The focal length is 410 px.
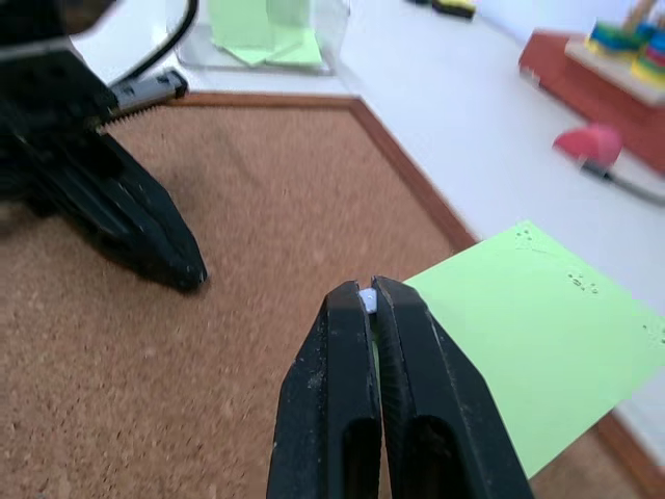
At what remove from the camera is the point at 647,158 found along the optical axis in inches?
16.23

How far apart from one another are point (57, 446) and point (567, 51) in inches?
22.06

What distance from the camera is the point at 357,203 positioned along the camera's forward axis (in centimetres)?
23.9

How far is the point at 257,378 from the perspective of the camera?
15.0 centimetres

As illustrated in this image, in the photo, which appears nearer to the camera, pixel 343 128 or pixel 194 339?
pixel 194 339

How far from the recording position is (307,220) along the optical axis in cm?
21.7

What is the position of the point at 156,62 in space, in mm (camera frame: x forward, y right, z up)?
(211, -89, 98)

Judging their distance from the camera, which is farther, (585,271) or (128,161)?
(128,161)

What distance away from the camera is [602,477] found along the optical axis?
15.6 cm

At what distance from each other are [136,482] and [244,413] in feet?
0.121

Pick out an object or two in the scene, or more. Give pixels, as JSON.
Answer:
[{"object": "tiny pale pushpin", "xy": [366, 301]}]

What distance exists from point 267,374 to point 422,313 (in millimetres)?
90

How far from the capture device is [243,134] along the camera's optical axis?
26.0 centimetres

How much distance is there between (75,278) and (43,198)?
4.1 centimetres

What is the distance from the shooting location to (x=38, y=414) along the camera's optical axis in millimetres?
125

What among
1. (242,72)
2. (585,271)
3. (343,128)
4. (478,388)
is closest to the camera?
(478,388)

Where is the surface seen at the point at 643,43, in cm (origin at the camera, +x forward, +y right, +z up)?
(41.2, 32.2, 21.2)

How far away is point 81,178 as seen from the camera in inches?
6.27
